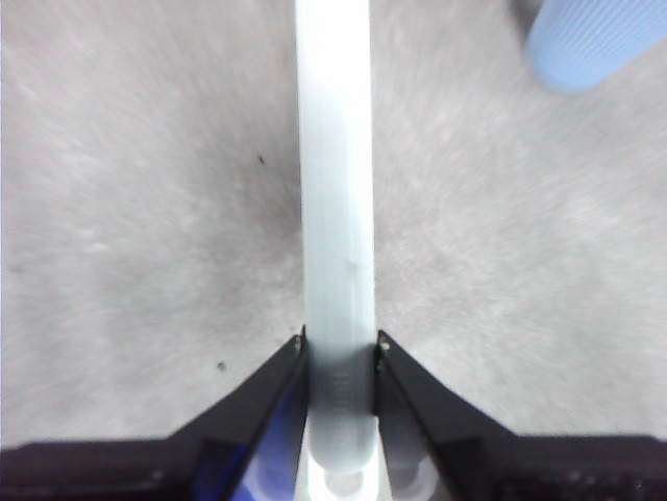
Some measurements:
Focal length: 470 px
<question>Taking the handle at [334, 209] as the closer one, how much farther is the spot at pixel [186, 297] (cm)? No need to be exact.</question>
<answer>15 cm</answer>
<question>Taking the spot at pixel [149, 389] as the closer one, how much farther is the spot at pixel [522, 81] (cm)? No need to be exact.</question>
<answer>6 cm</answer>
<question>What is the Euclidean distance between the handle at [334, 209] and the spot at pixel [131, 169] (cm)? No need to be exact.</question>
<answer>21 cm</answer>
<question>Checking: how far is the spot at pixel [99, 318] from my camera right now (cm)? No need to be exact.</question>
<answer>26 cm</answer>
<question>Measure the spot at pixel [186, 297] to the spot at pixel [522, 81], straight line. [cm] No need to be exact.</question>
<answer>25 cm</answer>
<question>how far between the spot at pixel [149, 389] and the spot at pixel [264, 163]
[cm] No need to be exact.</question>
<answer>14 cm</answer>
<question>Along the viewing direction, how far away is the spot at pixel [131, 169] (cm)? No need to be exact.</question>
<answer>28 cm</answer>
